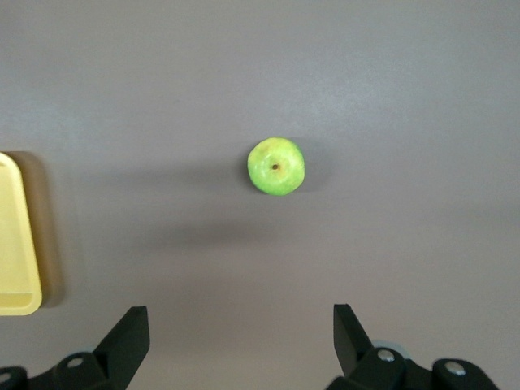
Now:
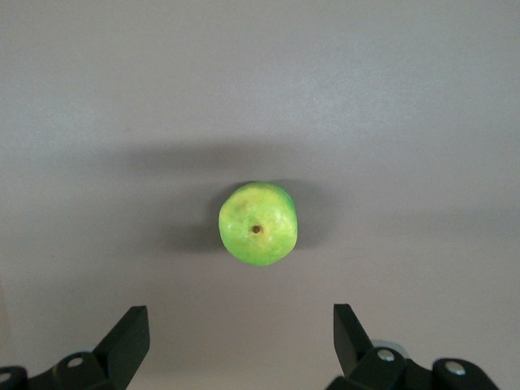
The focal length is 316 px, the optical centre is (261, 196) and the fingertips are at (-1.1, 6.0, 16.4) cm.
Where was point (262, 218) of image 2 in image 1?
[279, 157]
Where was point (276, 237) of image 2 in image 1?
[290, 171]
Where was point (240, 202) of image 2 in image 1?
[264, 147]
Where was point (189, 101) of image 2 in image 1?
[223, 78]
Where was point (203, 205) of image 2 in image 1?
[235, 156]
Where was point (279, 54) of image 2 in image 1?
[290, 43]
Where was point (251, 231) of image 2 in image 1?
[271, 169]
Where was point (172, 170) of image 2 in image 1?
[211, 130]
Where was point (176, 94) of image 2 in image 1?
[213, 73]
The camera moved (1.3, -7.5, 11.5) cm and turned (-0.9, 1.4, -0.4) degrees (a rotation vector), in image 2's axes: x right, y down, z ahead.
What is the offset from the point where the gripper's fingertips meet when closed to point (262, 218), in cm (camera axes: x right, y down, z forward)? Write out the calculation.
Same point in image 1: (279, 157)
Lens distortion: small
With the camera's turn undone = (279, 157) rotated by (0.9, -1.4, 0.4) degrees = (272, 152)
Disparity in y = 152 - 218 = -66 px
Pixels from centre = 152 - 196 = -44 px
Depth = (focal length * move down - pixels from centre * move ahead) / disparity = (316 * (-7.5) - (-44) * 11.5) / (-66) = (-2370 - (-506)) / (-66) = -1864 / (-66) = 28.2 cm
Right of the camera = (x - centre x) * depth / focal length = (262 - 261) * 28.2 / 316 = 0.1 cm
Down from the camera = (y - centre y) * depth / focal length = (218 - 196) * 28.2 / 316 = 2.0 cm
Offset = (right, down, depth) - fingertips = (0.1, 2.0, 28.2) - (-1.1, 6.0, 16.4) = (1.2, -4.0, 11.8) cm
If I closed now, would that point be between the fingertips? no
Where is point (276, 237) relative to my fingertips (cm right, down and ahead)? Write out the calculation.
Same point in image 1: (290, 171)
Lens distortion: small
With the camera's turn undone = (290, 171) rotated by (0.9, -1.4, 0.4) degrees = (282, 166)
Disparity in y = 166 - 237 = -71 px
Pixels from centre = 166 - 196 = -30 px
Depth = (focal length * move down - pixels from centre * move ahead) / disparity = (316 * (-7.5) - (-30) * 11.5) / (-71) = (-2370 - (-345)) / (-71) = -2025 / (-71) = 28.5 cm
Right of the camera = (x - centre x) * depth / focal length = (276 - 261) * 28.5 / 316 = 1.4 cm
Down from the camera = (y - centre y) * depth / focal length = (237 - 196) * 28.5 / 316 = 3.7 cm
Offset = (right, down, depth) - fingertips = (1.4, 3.7, 28.5) - (-1.1, 6.0, 16.4) = (2.5, -2.3, 12.1) cm
If I closed now, would that point be between the fingertips? no
